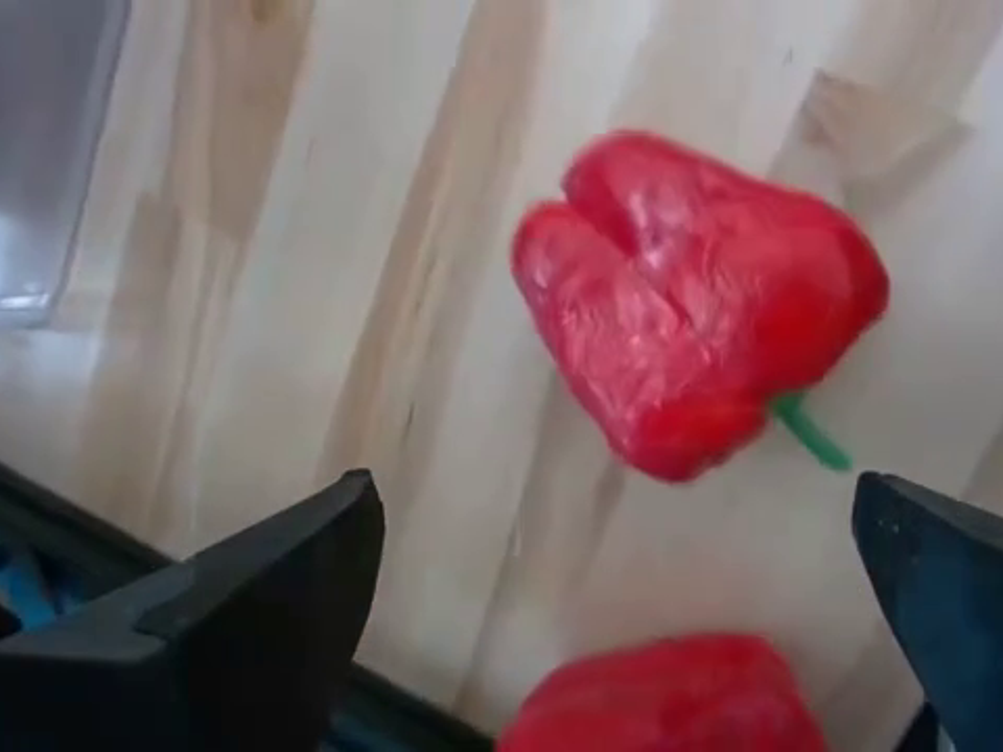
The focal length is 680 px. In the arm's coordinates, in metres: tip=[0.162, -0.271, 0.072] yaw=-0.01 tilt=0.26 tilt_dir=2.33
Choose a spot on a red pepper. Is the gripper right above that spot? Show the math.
Red pepper: pixel (703, 280)
Where the gripper would land: (634, 465)
Offset right in the picture ≈ 0.012 m
Offset up in the picture ≈ 0.035 m
Picture right, in the arm's axes = (cos(yaw), sin(yaw)) = (cos(-0.01), sin(-0.01)) = (1.000, -0.010)
Picture up, in the arm's axes = (-sin(yaw), cos(yaw)) = (0.010, 1.000)
Move = offset right × picture right + offset up × picture up = 0.012 × (1.000, -0.010) + 0.035 × (0.010, 1.000) = (0.012, 0.035) m
Target = tip + move = (0.162, -0.271) + (0.012, 0.035) = (0.174, -0.236) m
Distance to move = √(0.012² + 0.035²) = 0.037 m
Lined up (within 0.02 m)? 0.037 ≥ 0.02, so no
